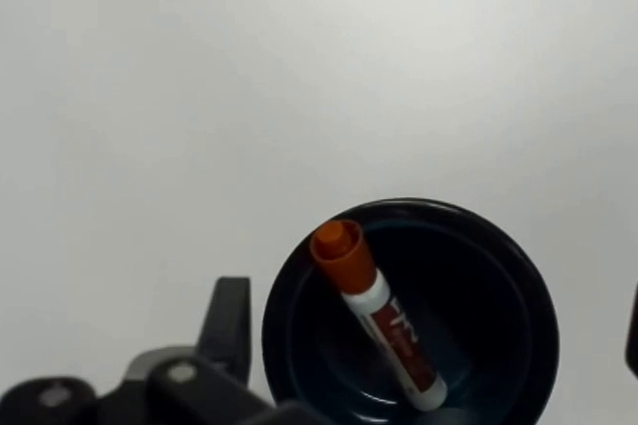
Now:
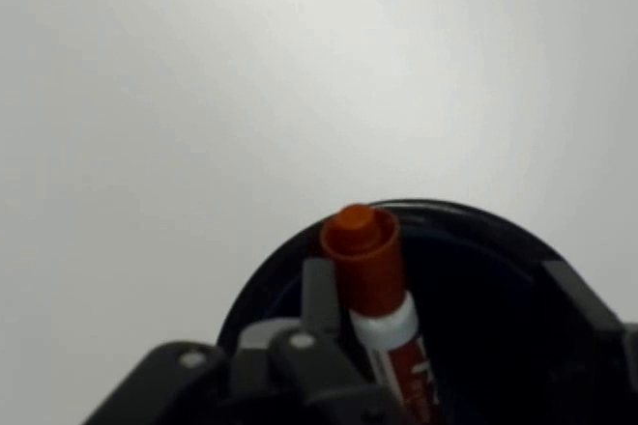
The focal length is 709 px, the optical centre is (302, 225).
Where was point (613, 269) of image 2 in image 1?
[618, 240]
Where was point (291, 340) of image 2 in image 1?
on the gripper
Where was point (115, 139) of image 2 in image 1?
[221, 125]
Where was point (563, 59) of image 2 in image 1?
[589, 65]
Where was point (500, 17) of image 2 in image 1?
[539, 28]
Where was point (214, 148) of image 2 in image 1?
[300, 134]
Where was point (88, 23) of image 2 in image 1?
[197, 27]
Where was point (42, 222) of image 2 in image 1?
[163, 191]
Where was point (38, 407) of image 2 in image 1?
[164, 333]
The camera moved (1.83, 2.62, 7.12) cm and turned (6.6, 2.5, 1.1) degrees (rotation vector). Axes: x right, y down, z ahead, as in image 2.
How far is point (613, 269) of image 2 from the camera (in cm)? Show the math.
Match in image 1: (618, 240)
Lens distortion: small
Corrected for the turn = (618, 240) rotated by (-6.6, -2.5, -1.1) degrees = (585, 316)
Disparity in y = 316 - 269 = 47 px
Pixels from centre = 316 - 225 = 91 px
Depth = (focal length * move down - pixels from centre * move ahead) / disparity = (709 * 2.62 - 91 * 7.12) / 47 = (1857.58 - 647.92) / 47 = 1209.66 / 47 = 25.7 cm
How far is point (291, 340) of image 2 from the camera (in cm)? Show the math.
Match in image 1: it moves with the camera, so can't triangulate
Depth ~ 12.5 cm
